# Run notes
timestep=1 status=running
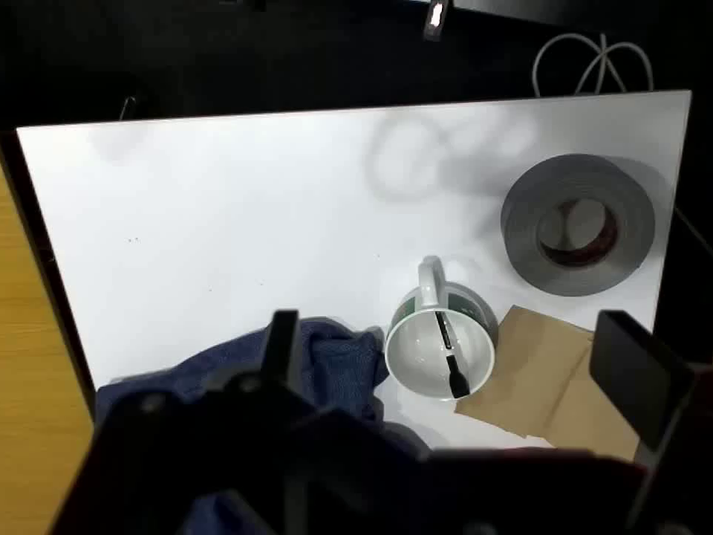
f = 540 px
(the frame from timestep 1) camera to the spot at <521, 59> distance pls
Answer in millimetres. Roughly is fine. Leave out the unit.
1264
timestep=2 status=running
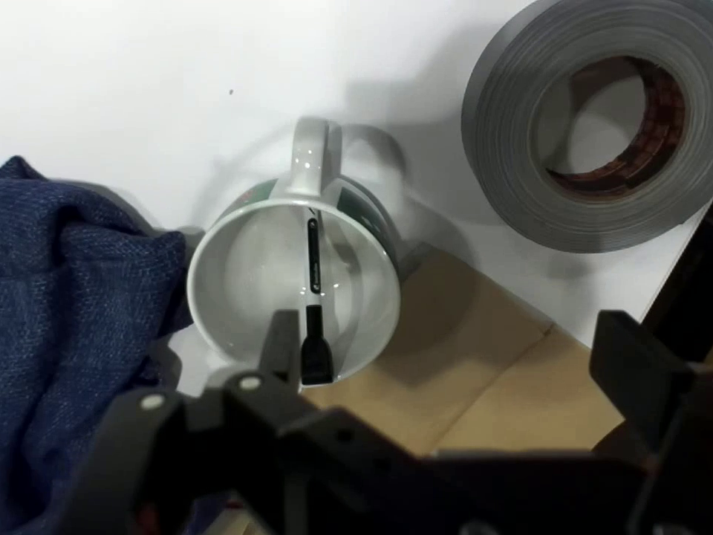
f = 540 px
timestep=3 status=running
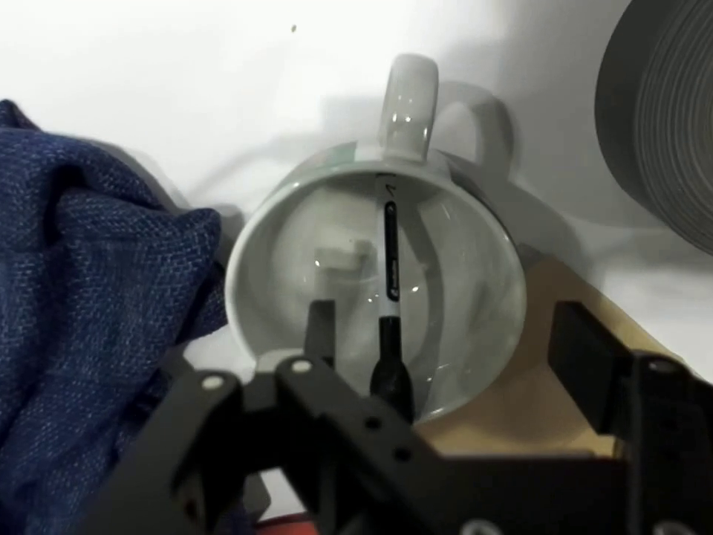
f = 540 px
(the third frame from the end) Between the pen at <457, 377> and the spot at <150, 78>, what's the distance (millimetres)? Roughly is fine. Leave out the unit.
1151
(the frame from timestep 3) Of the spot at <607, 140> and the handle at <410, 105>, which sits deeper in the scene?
spot at <607, 140>
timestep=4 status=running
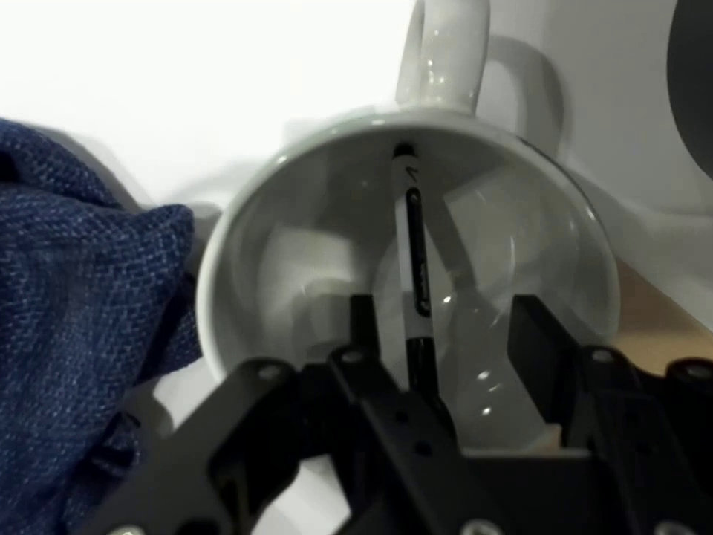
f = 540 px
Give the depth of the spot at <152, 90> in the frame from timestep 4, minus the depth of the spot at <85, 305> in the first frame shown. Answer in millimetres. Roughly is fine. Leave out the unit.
-519
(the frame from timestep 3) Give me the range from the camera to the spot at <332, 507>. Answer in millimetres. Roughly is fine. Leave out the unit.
103
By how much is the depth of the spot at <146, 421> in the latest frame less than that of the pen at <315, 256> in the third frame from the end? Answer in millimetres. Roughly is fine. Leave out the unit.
76
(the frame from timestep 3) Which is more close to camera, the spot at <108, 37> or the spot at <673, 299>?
spot at <108, 37>
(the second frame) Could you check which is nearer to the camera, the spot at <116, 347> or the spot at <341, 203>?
spot at <341, 203>
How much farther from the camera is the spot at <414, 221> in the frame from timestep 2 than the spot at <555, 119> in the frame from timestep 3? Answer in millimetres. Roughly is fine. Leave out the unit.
107
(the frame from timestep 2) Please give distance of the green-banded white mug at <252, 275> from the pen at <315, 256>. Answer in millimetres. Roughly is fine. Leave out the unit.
50
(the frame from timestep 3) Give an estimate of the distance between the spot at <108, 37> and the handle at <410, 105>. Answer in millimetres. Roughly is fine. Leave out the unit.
157
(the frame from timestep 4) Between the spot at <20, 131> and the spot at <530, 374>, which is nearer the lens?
spot at <530, 374>
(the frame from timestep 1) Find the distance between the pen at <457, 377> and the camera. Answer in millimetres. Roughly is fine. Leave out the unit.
634
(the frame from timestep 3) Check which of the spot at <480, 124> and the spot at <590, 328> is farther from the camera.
spot at <480, 124>
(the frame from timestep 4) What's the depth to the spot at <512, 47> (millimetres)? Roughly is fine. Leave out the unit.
208
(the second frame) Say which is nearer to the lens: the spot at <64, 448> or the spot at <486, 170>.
spot at <486, 170>
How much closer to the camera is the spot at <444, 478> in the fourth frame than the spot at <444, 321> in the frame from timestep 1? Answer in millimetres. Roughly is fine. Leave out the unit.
586
